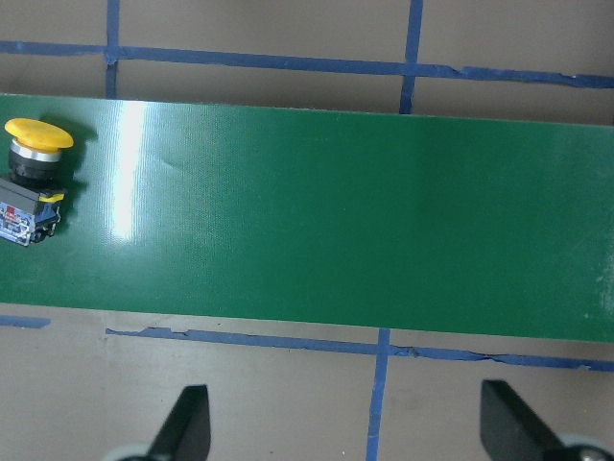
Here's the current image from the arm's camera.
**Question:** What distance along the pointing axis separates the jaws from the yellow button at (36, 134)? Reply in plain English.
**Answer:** In the gripper's forward direction, the gap from the tips to the yellow button at (36, 134) measures 14.1 centimetres.

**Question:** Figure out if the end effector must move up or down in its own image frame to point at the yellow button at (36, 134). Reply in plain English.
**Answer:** To point straight at the yellow button at (36, 134), the robot's hand shifts in its camera picture up.

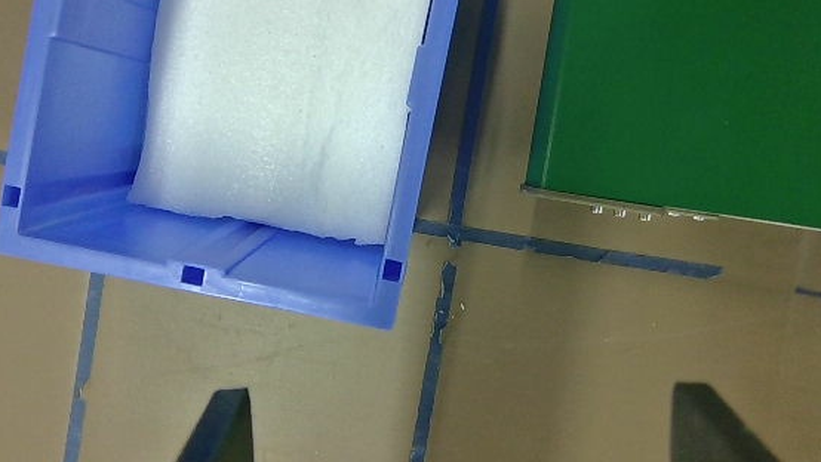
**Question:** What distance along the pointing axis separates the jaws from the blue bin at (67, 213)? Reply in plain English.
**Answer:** In the gripper's forward direction, the gap from the tips to the blue bin at (67, 213) measures 21.6 centimetres.

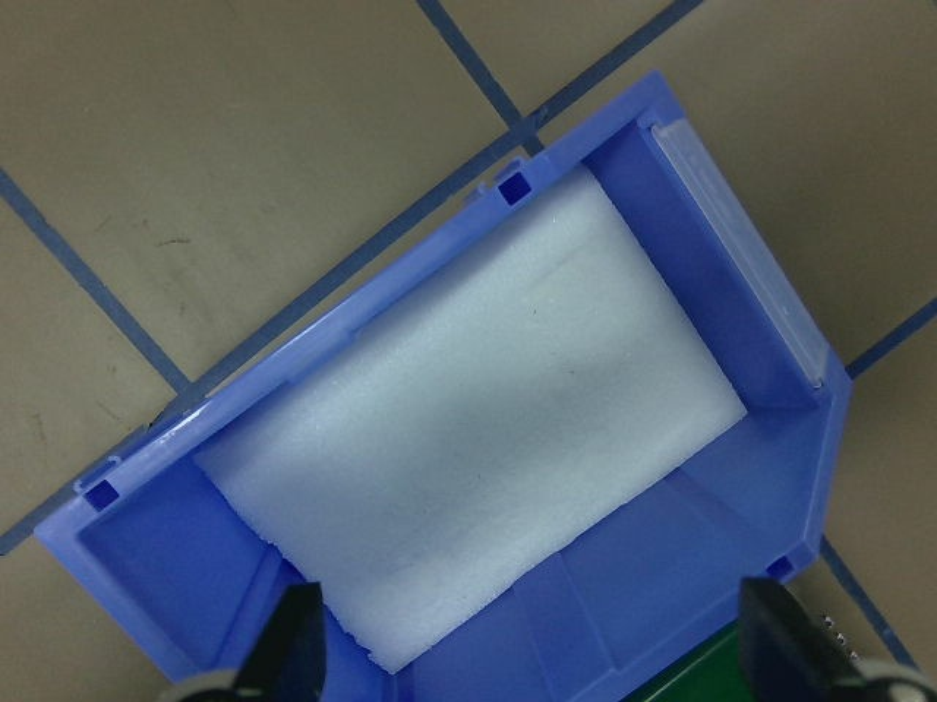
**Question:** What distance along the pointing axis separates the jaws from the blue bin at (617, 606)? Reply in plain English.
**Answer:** In the gripper's forward direction, the gap from the tips to the blue bin at (617, 606) measures 14.8 centimetres.

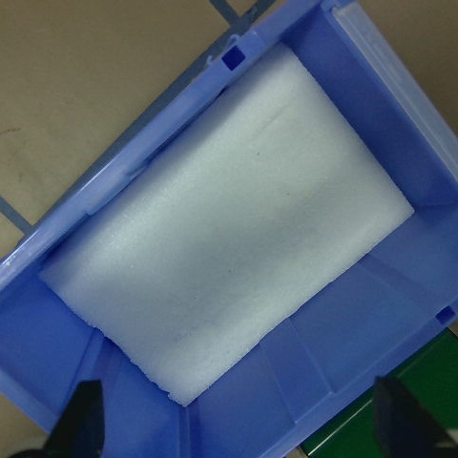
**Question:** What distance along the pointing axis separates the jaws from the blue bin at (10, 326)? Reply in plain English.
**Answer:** In the gripper's forward direction, the gap from the tips to the blue bin at (10, 326) measures 12.1 centimetres.

